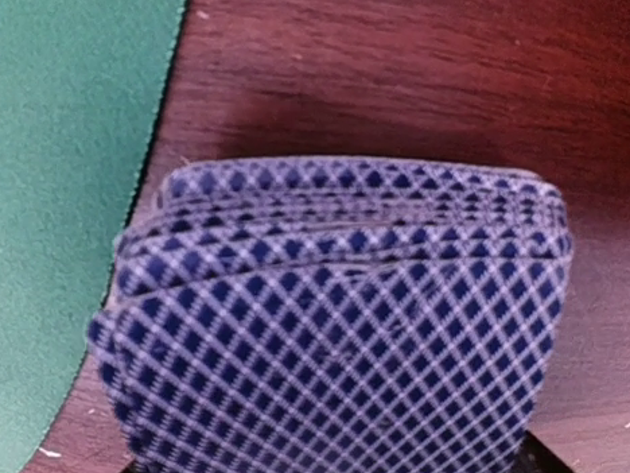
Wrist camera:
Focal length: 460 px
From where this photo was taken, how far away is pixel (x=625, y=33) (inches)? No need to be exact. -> around 3 in
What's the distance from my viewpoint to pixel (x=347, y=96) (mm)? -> around 72 mm
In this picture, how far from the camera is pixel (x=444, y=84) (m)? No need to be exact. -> around 0.07 m
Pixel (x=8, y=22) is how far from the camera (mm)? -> around 61 mm
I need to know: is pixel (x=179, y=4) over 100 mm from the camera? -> nope
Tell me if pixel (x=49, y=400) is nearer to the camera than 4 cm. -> nope
